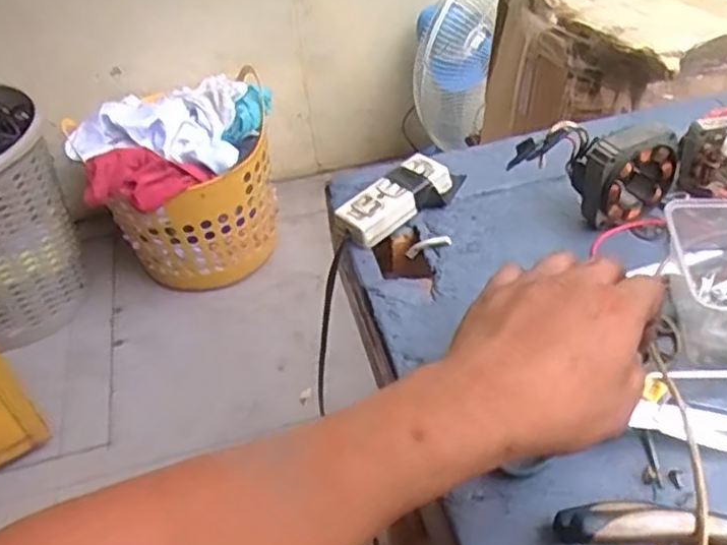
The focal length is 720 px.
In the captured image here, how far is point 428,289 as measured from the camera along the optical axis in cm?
59.8

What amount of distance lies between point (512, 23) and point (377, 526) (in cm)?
88.4

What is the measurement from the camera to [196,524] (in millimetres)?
296

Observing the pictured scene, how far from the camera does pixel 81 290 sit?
162.2 centimetres

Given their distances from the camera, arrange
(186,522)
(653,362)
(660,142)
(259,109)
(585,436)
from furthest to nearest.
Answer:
1. (259,109)
2. (660,142)
3. (653,362)
4. (585,436)
5. (186,522)

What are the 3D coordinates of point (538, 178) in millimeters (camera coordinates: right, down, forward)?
(165, -89, 672)

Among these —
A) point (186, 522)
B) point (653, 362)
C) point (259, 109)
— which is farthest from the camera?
point (259, 109)

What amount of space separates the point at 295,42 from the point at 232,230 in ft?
1.613

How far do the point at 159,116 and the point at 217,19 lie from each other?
34.9 cm

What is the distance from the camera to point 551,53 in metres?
0.904

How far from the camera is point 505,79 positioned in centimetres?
106.5

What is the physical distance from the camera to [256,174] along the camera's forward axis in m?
1.480

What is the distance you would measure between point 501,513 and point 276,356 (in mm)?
1040

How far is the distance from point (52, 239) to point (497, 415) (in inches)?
54.51

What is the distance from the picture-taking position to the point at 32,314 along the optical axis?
153.6 cm

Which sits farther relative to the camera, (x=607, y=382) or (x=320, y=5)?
(x=320, y=5)

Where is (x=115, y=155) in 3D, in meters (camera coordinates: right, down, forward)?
(-0.454, -0.216, 1.373)

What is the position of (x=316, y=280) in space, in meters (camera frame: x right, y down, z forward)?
(-0.096, 0.016, 1.515)

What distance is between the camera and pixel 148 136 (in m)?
1.408

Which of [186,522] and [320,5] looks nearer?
[186,522]

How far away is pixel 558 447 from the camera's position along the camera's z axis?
32.4cm

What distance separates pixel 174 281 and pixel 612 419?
138.5 centimetres

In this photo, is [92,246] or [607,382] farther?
[92,246]
